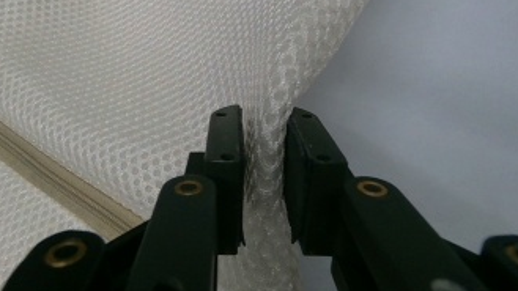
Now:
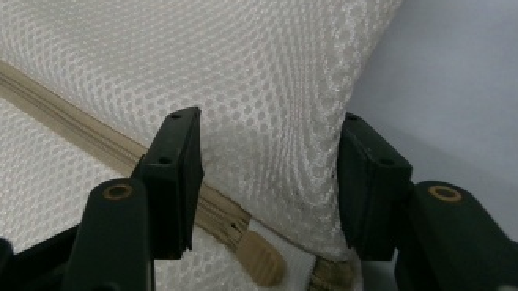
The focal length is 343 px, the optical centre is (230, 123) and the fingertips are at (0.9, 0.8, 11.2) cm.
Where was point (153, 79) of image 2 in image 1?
[117, 132]
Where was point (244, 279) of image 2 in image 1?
out of view
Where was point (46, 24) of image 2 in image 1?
[23, 76]
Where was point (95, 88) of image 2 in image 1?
[64, 140]
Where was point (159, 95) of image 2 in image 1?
[121, 148]
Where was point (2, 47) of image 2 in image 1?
out of view
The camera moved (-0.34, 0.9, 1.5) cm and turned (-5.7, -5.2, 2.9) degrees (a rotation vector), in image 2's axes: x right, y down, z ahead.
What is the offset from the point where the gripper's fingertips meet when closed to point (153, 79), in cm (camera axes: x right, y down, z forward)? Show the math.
In image 1: (117, 132)
Lens distortion: small
With the camera's turn undone = (117, 132) rotated by (5.7, 5.2, -2.9) degrees = (150, 103)
Parallax in y = 103 - 79 = 24 px
Pixels from centre = 103 - 123 = -20 px
Depth = (focal length * move down - pixels from centre * move ahead) / parallax = (343 * 0.9 - (-20) * 1.5) / 24 = (308.7 - (-30)) / 24 = 338.7 / 24 = 14.1 cm
Right of the camera = (x - centre x) * depth / focal length = (153 - 230) * 14.1 / 343 = -3.2 cm
Down from the camera = (y - centre y) * depth / focal length = (79 - 123) * 14.1 / 343 = -1.8 cm
Offset = (right, down, depth) - fingertips = (-3.2, -1.8, 14.1) - (0.9, 0.8, 11.2) = (-4.1, -2.6, 2.9) cm
If I closed now, would that point be between the fingertips? no
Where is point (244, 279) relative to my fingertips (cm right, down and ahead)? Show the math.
In image 1: out of view, so can't triangulate
Depth: about 10.2 cm
Right of the camera = (x - centre x) * depth / focal length = (244 - 230) * 10.2 / 343 = 0.4 cm
Down from the camera = (y - centre y) * depth / focal length = (279 - 123) * 10.2 / 343 = 4.6 cm
Offset = (right, down, depth) - fingertips = (0.4, 4.6, 10.2) - (0.9, 0.8, 11.2) = (-0.5, 3.8, -1.0) cm
If I closed now, would that point be between the fingertips? no
